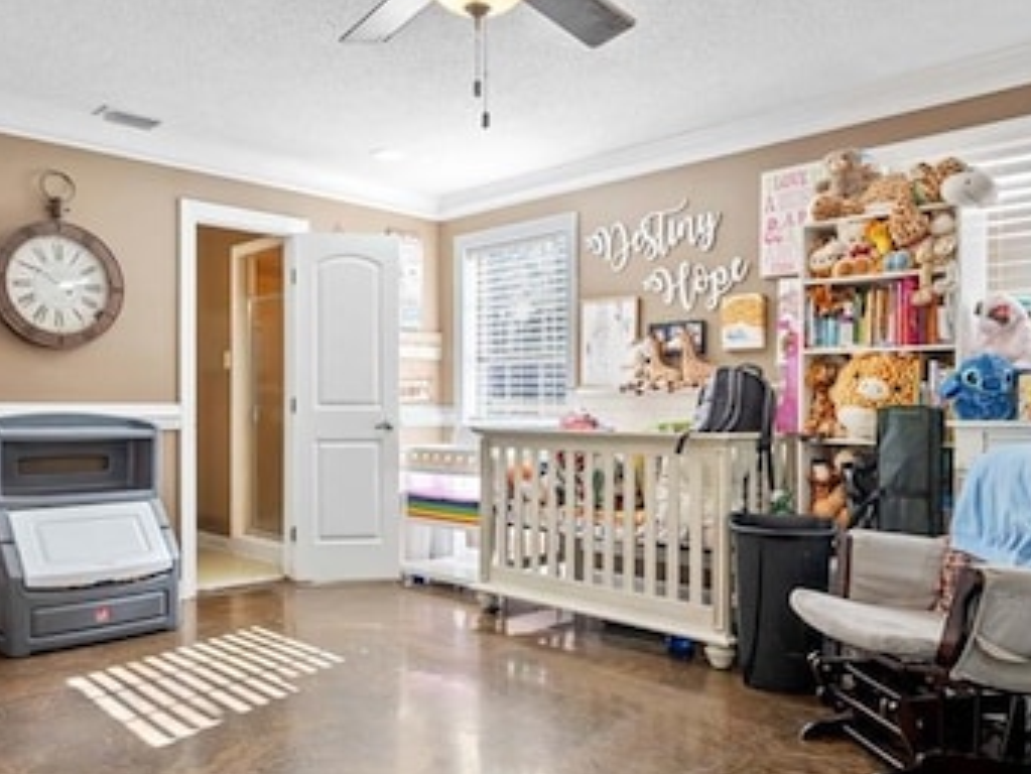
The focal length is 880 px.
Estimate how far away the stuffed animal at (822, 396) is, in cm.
391.2
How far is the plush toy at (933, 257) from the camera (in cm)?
348.6
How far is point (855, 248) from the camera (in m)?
3.742
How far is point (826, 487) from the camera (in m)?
3.840
